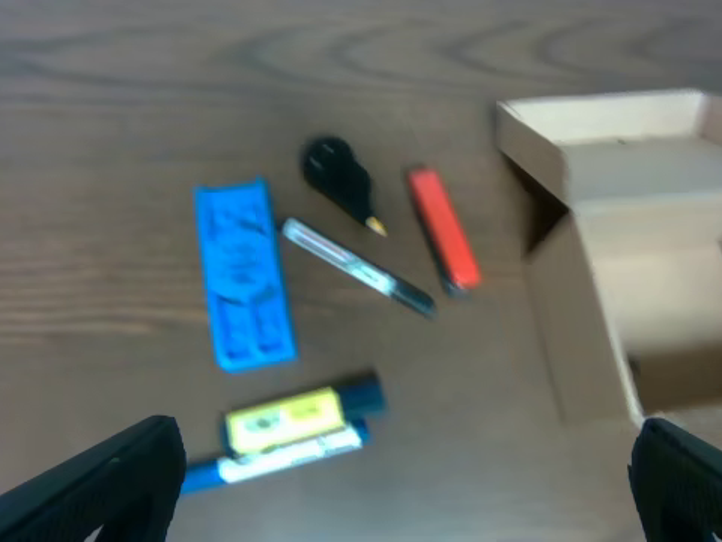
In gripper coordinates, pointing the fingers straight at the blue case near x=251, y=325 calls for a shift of 11 cm to the left and 12 cm down.
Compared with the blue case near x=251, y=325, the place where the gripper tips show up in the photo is lower.
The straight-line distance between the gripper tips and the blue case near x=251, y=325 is 28 cm.
